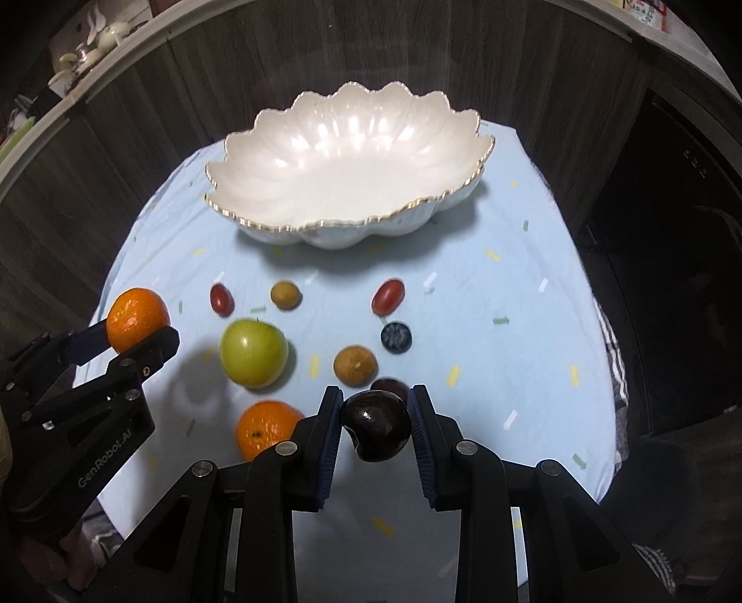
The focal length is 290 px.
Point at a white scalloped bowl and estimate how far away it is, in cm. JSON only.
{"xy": [260, 139], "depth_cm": 28.5}
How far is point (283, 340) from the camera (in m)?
0.183
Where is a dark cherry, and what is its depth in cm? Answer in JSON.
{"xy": [377, 426], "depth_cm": 10.4}
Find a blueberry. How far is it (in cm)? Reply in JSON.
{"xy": [395, 337], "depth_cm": 19.3}
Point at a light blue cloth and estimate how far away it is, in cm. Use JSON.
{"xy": [510, 325], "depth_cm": 19.9}
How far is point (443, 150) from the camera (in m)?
0.275
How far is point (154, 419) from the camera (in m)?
0.183
